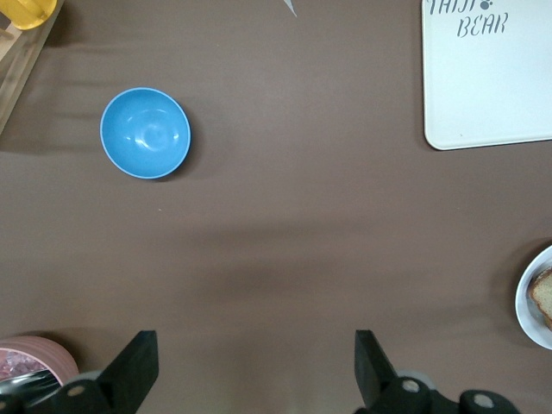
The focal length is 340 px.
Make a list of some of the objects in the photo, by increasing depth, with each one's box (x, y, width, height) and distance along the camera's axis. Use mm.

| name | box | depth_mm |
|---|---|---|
| blue bowl | [100, 87, 91, 92] | 540 |
| white rectangular tray | [422, 0, 130, 150] | 550 |
| pink bowl | [0, 336, 78, 50] | 551 |
| white plate | [515, 246, 37, 103] | 617 |

